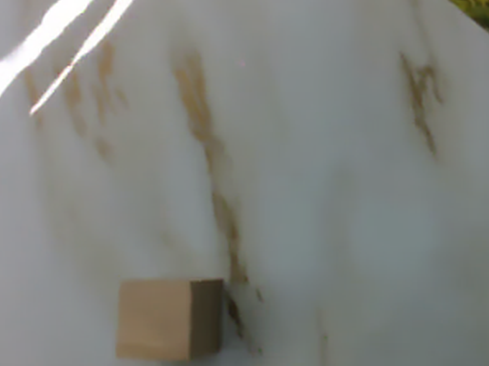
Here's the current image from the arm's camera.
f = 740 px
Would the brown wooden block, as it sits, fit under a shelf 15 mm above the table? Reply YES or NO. NO
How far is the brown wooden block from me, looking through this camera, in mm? 283 mm
